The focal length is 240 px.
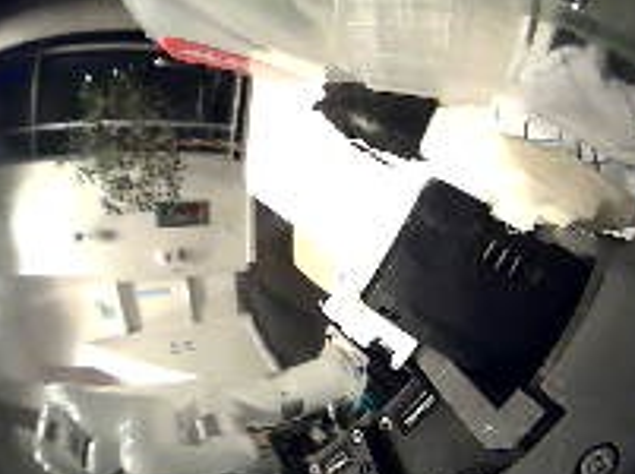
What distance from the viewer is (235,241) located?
136.16 inches

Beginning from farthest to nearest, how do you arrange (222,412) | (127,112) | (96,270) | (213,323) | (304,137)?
(213,323), (96,270), (127,112), (304,137), (222,412)

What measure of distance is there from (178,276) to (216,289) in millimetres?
680

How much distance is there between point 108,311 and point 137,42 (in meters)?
3.700

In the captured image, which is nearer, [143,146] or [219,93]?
[143,146]

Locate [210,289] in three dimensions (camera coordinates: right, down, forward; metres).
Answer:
(-1.685, 0.853, 3.655)

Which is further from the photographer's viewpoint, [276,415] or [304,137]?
[304,137]

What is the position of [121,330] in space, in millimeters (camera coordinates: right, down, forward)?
(-3007, 1541, 3020)

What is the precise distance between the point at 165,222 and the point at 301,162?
2876 mm

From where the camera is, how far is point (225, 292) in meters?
3.815

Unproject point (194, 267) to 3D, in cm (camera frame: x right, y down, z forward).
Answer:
(-175.8, 46.2, 327.8)

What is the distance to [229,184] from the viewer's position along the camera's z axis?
312.5cm

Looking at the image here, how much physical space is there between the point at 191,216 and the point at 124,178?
125.1 centimetres

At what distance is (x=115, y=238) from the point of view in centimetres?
259.4

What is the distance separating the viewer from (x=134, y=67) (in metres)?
2.131

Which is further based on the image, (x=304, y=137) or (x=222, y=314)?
(x=222, y=314)

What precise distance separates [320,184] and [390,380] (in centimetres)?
48.7

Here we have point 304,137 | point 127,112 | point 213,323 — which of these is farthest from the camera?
point 213,323

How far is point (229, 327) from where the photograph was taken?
3.802 m

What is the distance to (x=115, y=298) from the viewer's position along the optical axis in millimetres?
2872

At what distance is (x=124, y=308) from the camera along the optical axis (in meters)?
3.035

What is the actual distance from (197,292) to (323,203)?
361.4 centimetres

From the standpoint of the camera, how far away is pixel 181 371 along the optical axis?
10.106 ft
